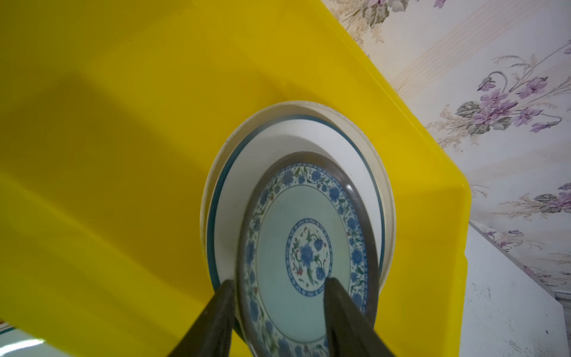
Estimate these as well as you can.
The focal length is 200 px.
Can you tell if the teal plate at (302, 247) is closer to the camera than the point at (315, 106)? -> Yep.
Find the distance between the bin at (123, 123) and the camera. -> It's 0.168 metres away.
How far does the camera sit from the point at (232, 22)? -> I'd say 0.212 metres.
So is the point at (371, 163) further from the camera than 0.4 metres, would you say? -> Nope.
